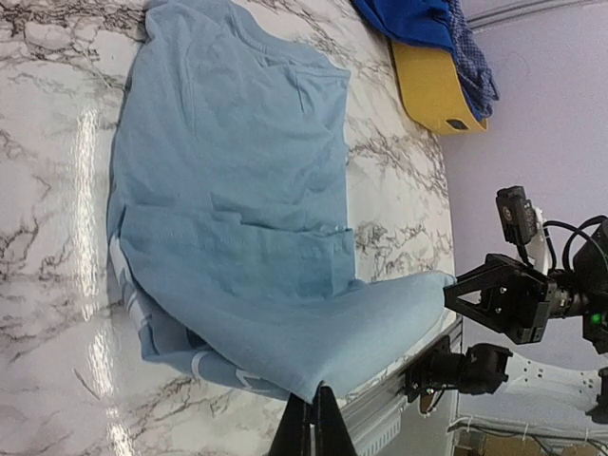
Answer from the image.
Compare the point at (521, 395) with the point at (125, 419): which one is closer to the camera?
A. the point at (521, 395) B. the point at (125, 419)
-> B. the point at (125, 419)
Give the 3D distance separating the point at (521, 395) and the point at (150, 207).
A. 499 mm B. 843 mm
-> B. 843 mm
The point at (562, 167) is it farther from camera than the point at (150, 207)?
A. Yes B. No
-> A. Yes
From this vantage point, how far off is the point at (162, 294)?
A. 167 mm B. 273 mm C. 447 mm
-> A. 167 mm
Given 400 mm, is the point at (76, 125) nearer the camera than that?
A. Yes B. No
-> A. Yes
I want to know how far the point at (165, 332) is from the camera.
A. 51 mm B. 28 mm C. 94 mm D. 171 mm
-> D. 171 mm
